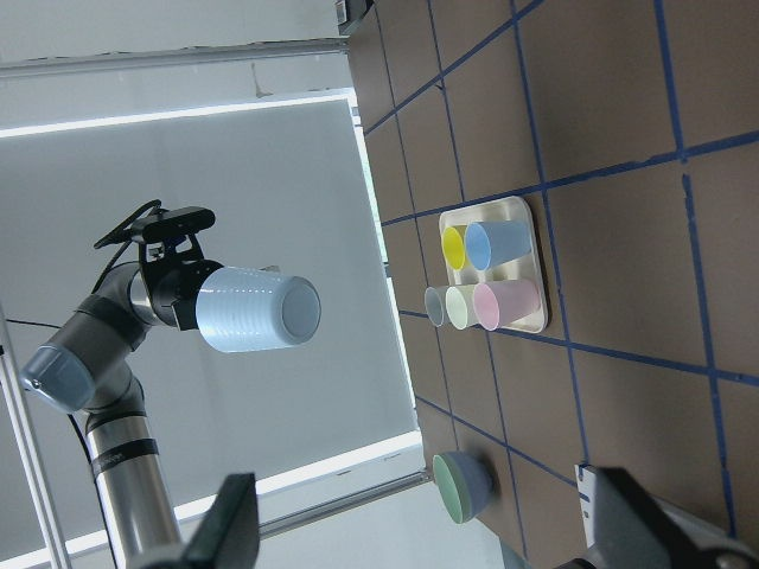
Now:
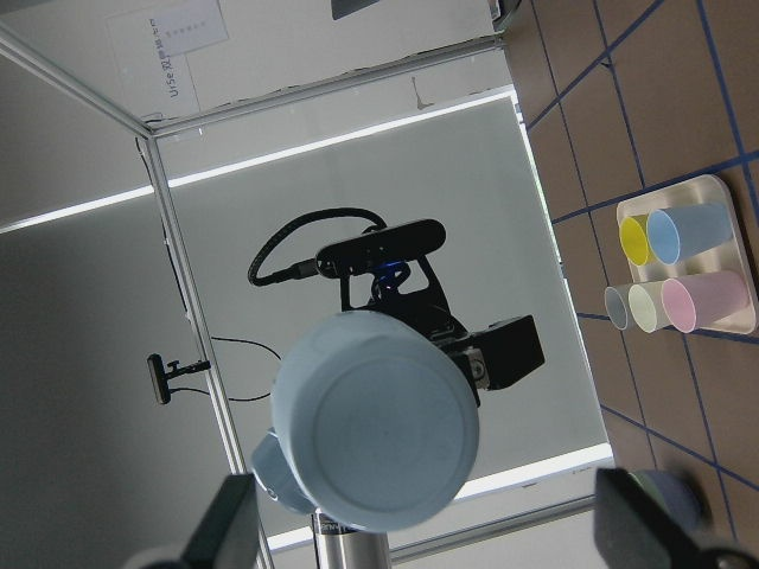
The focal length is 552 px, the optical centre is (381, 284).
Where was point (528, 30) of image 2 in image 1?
[372, 40]
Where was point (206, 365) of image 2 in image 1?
[1, 350]
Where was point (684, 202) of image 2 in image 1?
[495, 217]
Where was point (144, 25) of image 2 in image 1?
out of view
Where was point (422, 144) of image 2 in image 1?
[259, 132]
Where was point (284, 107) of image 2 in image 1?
[112, 73]
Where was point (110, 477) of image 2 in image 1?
out of view
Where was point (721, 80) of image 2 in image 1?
[531, 117]
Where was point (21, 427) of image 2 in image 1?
out of view
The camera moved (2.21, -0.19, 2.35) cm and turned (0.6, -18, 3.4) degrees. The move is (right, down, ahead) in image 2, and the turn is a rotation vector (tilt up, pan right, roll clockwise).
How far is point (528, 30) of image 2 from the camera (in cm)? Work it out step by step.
Same point in image 1: (372, 40)
Lens distortion: small
Without the rotation = (372, 40) rotated by (-0.6, 18, -3.4) degrees = (535, 33)
Parallax in x = 535 - 528 = 7 px, too small to triangulate
Depth by eye: about 119.2 cm
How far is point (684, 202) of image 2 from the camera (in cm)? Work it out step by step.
Same point in image 1: (495, 217)
Lens distortion: small
Without the rotation = (495, 217) rotated by (-0.6, 18, -3.4) degrees = (690, 202)
Parallax in x = 690 - 684 = 6 px, too small to triangulate
Depth by eye: about 80.4 cm
